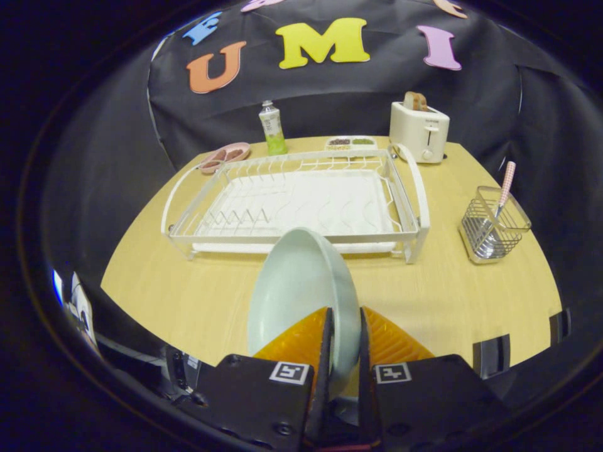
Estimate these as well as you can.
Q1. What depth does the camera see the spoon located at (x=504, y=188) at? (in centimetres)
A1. 17.7

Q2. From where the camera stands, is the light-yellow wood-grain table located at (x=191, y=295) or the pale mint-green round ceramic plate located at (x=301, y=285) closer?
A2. pale mint-green round ceramic plate

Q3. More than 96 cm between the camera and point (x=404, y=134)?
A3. no

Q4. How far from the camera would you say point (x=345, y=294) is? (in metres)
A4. 0.117

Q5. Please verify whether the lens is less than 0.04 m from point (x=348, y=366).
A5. no

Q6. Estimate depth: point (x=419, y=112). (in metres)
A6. 0.364

